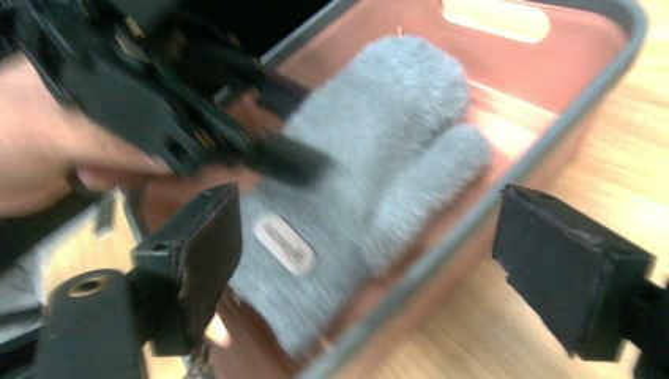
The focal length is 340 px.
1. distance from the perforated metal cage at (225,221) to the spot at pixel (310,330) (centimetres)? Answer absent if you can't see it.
absent
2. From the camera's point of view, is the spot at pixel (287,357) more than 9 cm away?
Yes.
